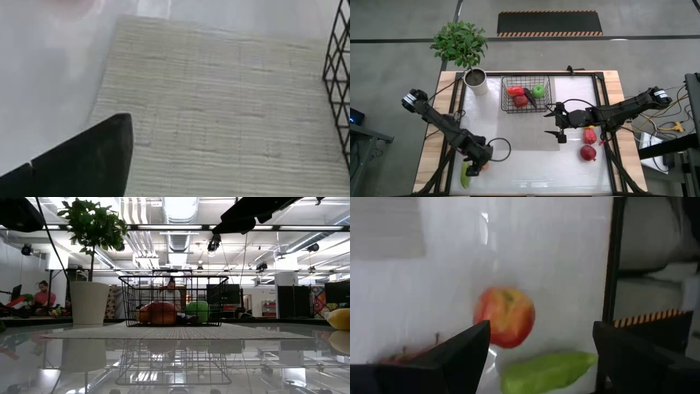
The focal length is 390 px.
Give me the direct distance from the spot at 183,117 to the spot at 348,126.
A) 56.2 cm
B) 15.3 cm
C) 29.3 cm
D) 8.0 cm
B
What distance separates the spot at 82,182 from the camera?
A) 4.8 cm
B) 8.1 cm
B
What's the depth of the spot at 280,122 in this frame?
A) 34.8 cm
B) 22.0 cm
A
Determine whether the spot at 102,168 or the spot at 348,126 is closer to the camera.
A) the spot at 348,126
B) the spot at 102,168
B
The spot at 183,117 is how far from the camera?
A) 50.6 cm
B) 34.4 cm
B
